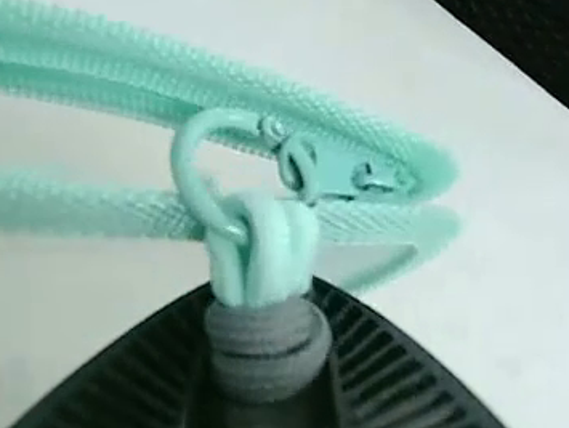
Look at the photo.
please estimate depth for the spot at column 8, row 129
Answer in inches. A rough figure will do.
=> The depth is 13 in.
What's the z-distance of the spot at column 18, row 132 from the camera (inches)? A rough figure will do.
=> Depth: 13 in.
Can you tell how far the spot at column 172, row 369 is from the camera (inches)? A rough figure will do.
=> 4 in.
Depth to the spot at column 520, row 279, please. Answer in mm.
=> About 381 mm.
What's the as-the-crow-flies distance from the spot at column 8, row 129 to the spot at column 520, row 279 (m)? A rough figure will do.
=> About 0.26 m.
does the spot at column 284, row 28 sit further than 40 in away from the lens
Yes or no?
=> no
